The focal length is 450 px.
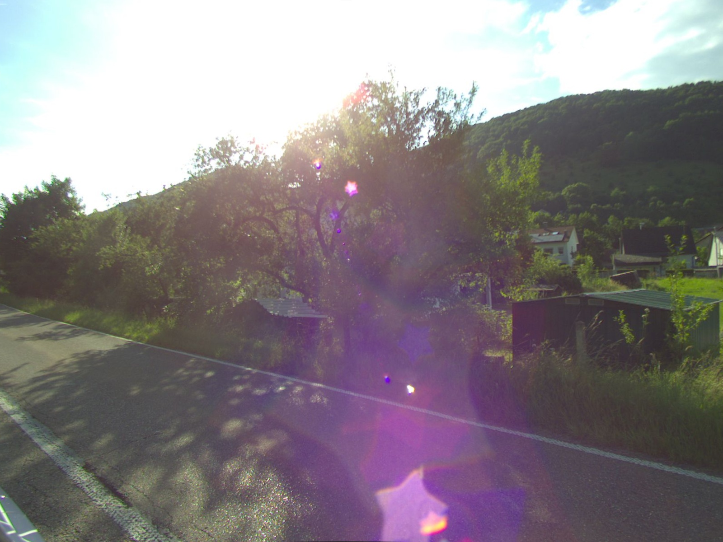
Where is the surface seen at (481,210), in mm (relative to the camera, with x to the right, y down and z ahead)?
(1966, -968, 7467)

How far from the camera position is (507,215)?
7.64 m

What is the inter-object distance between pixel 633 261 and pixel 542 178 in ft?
260

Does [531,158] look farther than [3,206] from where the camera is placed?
No

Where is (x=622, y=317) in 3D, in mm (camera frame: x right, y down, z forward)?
(3631, 624, 6376)

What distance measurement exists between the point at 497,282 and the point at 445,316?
129cm

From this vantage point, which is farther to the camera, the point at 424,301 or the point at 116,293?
the point at 116,293

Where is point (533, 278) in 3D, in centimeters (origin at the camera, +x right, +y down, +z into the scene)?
(302, 14, 800)

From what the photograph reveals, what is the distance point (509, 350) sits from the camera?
48.1ft

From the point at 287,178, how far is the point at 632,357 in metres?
9.34

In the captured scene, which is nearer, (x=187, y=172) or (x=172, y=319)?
(x=187, y=172)

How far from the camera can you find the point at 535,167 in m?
7.41

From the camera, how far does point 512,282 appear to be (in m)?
7.40

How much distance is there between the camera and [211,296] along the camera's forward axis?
1311 cm

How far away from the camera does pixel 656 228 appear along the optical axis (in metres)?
80.8

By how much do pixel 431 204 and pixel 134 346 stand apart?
6.72 metres

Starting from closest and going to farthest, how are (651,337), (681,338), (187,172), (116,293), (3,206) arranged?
(681,338) → (651,337) → (187,172) → (116,293) → (3,206)

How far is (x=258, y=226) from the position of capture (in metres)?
18.5

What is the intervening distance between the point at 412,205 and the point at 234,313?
7.32 meters

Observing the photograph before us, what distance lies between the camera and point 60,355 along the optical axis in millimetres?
8376

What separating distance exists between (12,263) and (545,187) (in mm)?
35723

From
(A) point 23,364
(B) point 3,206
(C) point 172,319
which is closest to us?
(A) point 23,364

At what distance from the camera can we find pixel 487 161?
7.61 meters
